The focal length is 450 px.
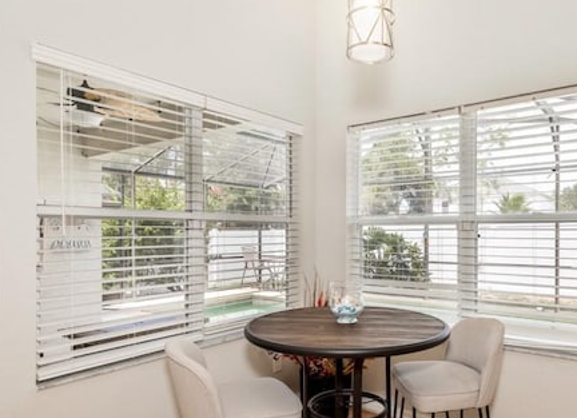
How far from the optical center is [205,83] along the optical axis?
2.63m

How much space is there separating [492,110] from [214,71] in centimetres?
165

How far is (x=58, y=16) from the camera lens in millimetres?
2048

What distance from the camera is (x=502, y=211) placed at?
255 cm

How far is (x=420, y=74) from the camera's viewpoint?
115 inches

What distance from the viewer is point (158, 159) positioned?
7.99 ft

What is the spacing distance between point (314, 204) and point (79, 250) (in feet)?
5.65

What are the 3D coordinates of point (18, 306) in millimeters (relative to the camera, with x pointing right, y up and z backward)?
(-1080, -397, -1872)

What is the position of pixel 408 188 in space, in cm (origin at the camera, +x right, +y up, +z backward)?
(81, 13, -298)

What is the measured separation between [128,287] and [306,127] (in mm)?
1718

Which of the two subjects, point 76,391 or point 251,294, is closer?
point 76,391

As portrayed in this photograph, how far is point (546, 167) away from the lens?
2397 millimetres

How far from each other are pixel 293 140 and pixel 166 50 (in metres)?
1.11

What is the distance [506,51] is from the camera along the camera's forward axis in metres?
2.57

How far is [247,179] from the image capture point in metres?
2.90

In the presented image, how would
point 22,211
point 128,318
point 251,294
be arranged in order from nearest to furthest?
point 22,211
point 128,318
point 251,294

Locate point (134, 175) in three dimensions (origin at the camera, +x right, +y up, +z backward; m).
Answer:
(-0.76, 0.16, -2.32)

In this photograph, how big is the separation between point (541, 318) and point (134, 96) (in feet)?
8.12

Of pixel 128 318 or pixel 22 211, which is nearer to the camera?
pixel 22 211

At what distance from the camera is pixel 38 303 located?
1.94 metres

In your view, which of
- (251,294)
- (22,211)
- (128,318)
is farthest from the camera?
(251,294)

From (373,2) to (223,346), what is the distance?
2047 millimetres
